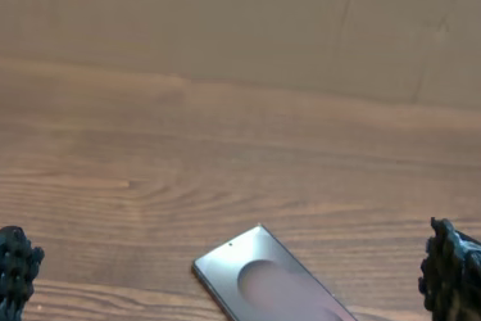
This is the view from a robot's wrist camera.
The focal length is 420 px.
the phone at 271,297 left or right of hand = Right
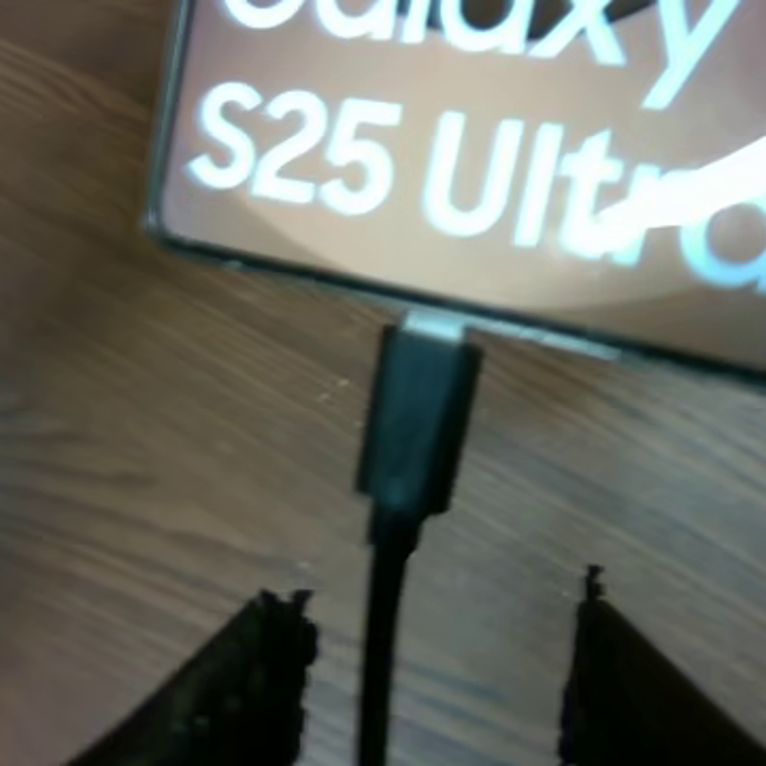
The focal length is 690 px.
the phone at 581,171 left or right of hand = Right
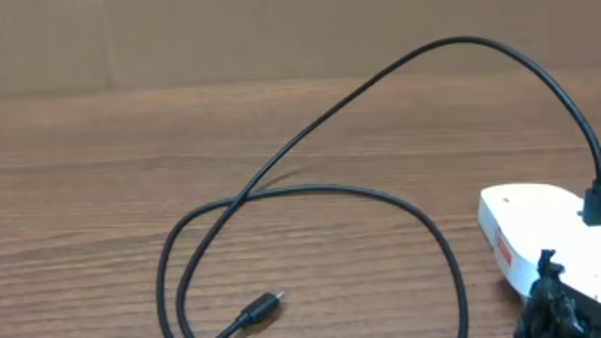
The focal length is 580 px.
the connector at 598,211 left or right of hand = Right
